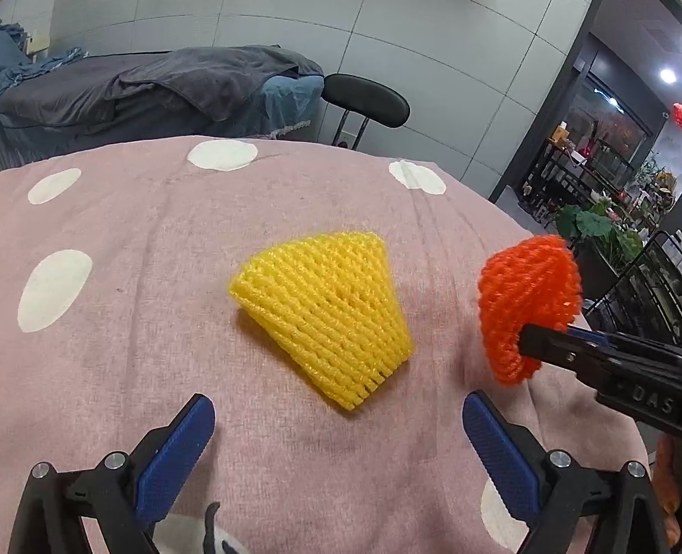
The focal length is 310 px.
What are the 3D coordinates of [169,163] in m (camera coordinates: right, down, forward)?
(-0.156, -0.108, 0.242)

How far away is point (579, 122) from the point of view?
2806mm

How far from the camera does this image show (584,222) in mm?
1554

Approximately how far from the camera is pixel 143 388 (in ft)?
0.383

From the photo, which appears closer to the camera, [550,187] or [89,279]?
[89,279]

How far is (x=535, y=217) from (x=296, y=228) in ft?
12.999

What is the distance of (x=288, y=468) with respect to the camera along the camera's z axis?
0.114 meters

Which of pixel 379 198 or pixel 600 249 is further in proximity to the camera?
pixel 600 249

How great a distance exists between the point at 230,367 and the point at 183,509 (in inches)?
2.81

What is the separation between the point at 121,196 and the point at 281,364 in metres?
0.196

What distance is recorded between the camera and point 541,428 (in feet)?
0.585

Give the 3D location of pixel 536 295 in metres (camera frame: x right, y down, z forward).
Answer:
(0.105, 0.008, 0.143)

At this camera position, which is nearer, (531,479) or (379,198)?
(531,479)

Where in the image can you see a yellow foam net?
(330, 317)

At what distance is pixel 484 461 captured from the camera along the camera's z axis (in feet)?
0.276

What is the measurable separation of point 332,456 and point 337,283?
0.284 feet

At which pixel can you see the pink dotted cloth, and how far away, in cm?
(111, 322), 13.3 cm

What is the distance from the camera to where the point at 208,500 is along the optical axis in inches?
3.55

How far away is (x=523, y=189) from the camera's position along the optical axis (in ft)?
11.617
